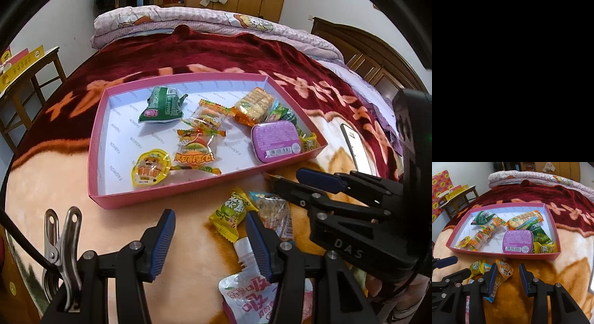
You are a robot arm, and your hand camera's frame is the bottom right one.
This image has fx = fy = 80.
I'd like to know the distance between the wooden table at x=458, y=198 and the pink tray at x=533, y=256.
about 122.5cm
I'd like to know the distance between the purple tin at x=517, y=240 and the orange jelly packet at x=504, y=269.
about 5.5cm
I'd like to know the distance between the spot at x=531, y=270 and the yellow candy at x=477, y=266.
about 10.3cm
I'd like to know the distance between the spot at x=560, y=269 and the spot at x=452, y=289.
about 17.1cm
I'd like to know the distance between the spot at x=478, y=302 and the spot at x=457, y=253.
about 18.6cm
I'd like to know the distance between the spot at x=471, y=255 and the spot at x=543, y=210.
about 24.9cm
